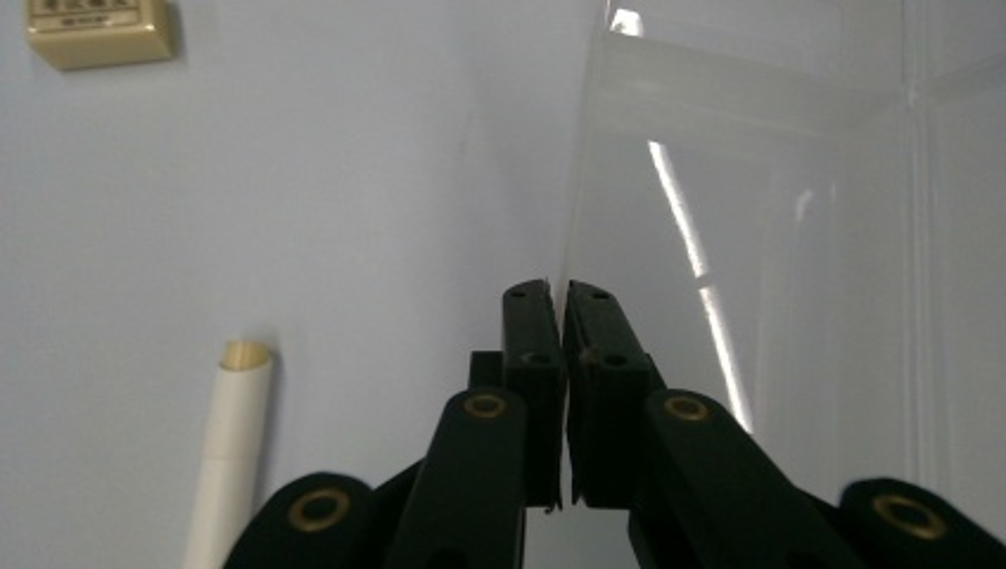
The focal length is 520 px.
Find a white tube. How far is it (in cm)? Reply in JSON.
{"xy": [231, 451], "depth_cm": 12.4}
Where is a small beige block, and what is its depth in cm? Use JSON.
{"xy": [98, 29], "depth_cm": 14.5}
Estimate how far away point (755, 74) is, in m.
0.113
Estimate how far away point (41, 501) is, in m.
0.125
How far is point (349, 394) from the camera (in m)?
0.140
